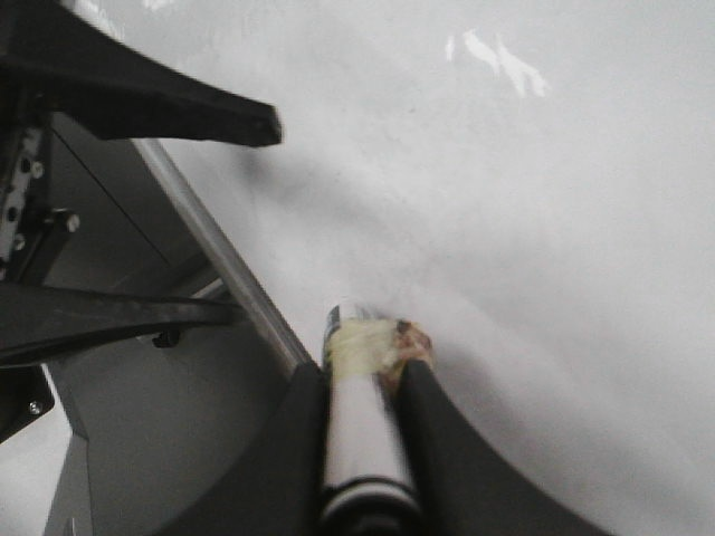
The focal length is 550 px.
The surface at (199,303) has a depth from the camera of 17.1 cm.
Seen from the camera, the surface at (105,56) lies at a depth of 15.6 cm.
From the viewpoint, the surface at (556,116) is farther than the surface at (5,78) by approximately 2.7 cm.
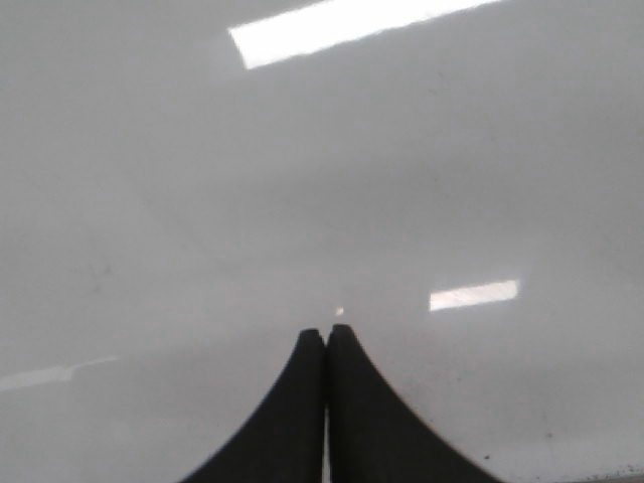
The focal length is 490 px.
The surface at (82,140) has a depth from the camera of 21.0 cm.
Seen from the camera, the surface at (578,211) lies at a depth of 17.8 cm.
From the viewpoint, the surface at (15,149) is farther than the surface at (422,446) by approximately 14.9 cm.
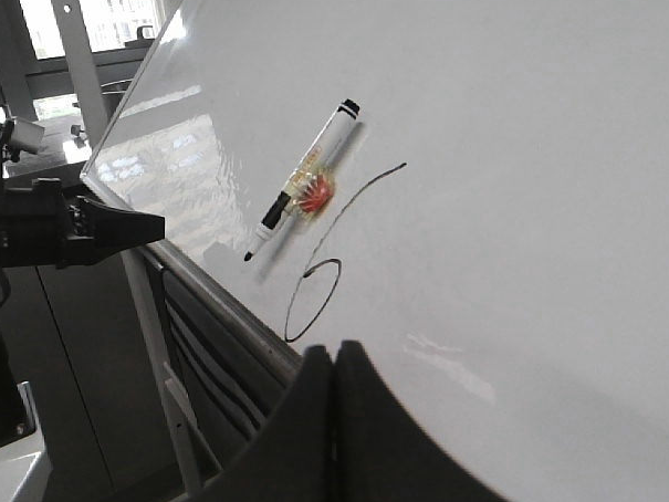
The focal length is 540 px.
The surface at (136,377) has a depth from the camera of 116.8 cm.
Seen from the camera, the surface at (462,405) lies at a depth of 26.8 cm.
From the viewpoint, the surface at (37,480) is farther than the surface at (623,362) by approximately 21.9 cm.
